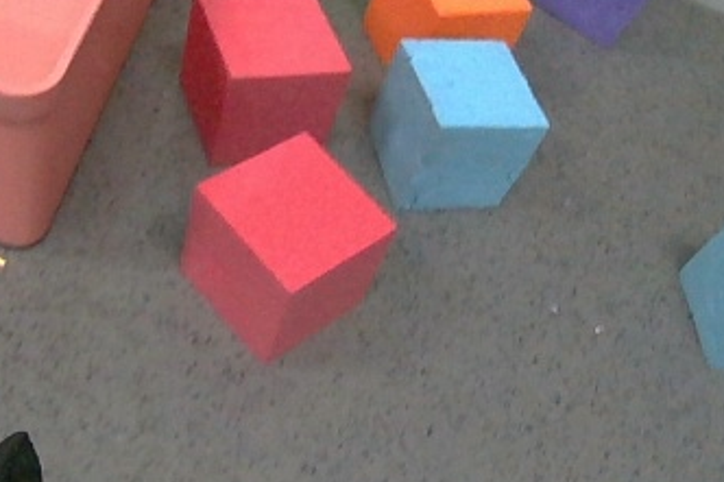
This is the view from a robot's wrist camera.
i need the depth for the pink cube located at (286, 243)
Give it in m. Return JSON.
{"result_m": 0.335}

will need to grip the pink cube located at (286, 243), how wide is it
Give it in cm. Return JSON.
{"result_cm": 7.8}

